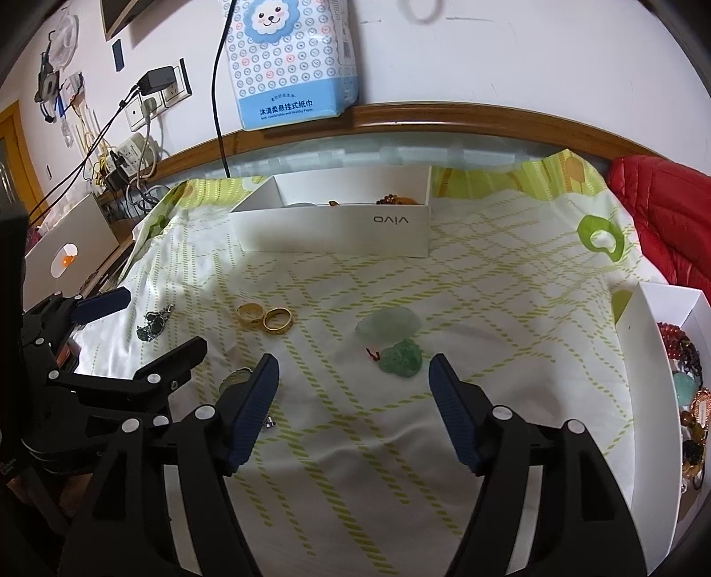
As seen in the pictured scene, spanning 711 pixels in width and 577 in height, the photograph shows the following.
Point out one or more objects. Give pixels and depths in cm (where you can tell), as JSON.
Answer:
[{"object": "red quilt", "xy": [667, 214]}, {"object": "curved wooden rail", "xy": [489, 126], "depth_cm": 25.6}, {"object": "white power strip", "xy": [133, 153]}]

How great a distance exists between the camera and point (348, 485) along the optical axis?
4.11 inches

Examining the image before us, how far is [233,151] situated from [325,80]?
21.8 centimetres

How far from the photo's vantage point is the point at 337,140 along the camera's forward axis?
36.5cm

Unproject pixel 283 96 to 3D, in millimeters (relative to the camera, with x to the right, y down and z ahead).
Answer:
(-86, -240, 267)

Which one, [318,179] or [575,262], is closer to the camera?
[575,262]

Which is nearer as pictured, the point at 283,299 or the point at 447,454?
the point at 447,454

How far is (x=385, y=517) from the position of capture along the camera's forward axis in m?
0.091

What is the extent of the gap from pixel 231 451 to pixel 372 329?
12.0 centimetres

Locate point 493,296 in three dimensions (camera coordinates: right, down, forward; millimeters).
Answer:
(97, 4, 171)

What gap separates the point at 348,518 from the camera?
9.2cm

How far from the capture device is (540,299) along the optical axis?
0.159 metres

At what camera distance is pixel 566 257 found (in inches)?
7.24

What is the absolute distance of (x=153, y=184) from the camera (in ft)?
1.619

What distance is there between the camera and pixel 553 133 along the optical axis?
0.738 ft

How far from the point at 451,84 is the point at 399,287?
0.291 m

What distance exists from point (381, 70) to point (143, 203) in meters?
0.639

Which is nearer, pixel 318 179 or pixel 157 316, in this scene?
pixel 157 316
